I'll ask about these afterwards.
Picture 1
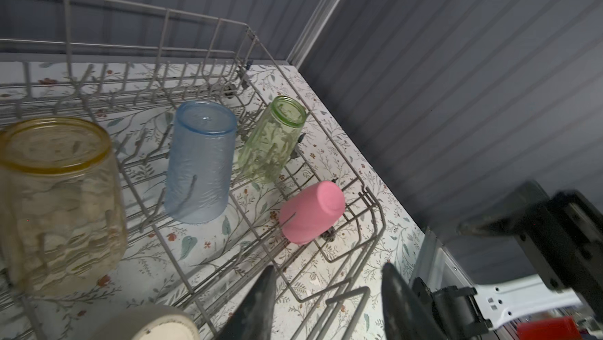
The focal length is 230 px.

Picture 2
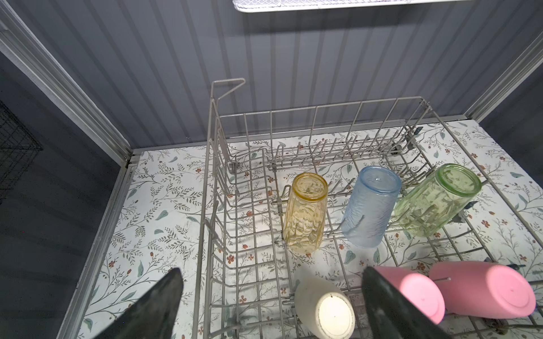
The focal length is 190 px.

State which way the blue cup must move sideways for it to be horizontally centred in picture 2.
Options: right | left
left
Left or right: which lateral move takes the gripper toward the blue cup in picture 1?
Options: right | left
left
